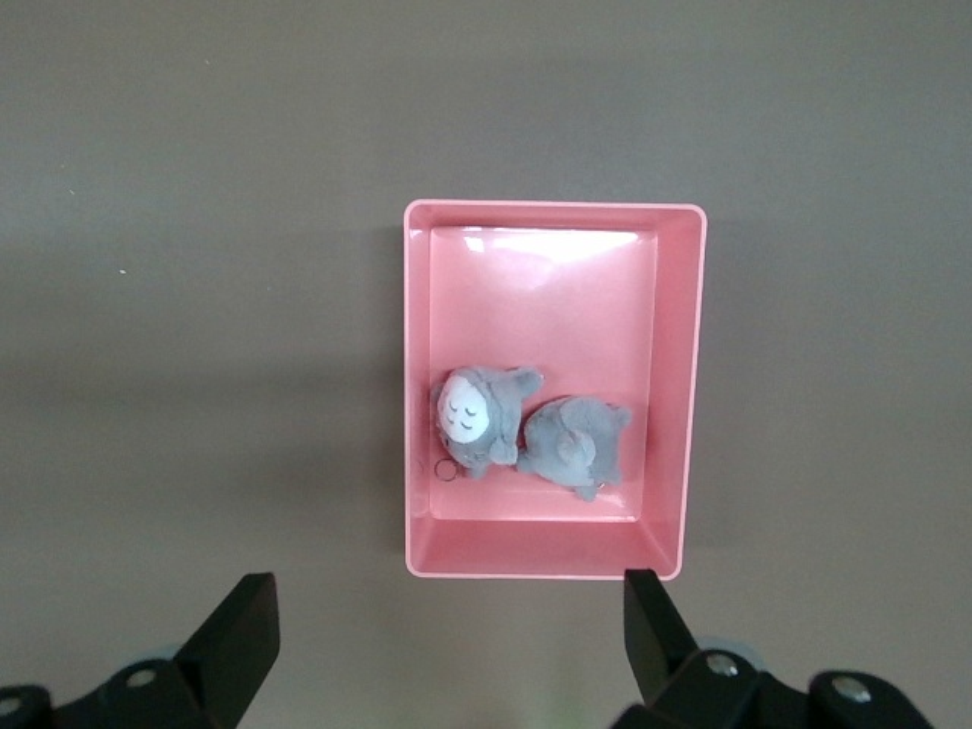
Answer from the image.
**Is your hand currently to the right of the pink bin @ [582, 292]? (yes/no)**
no

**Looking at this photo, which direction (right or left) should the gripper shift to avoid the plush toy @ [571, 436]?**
left

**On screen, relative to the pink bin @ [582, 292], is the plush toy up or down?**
down

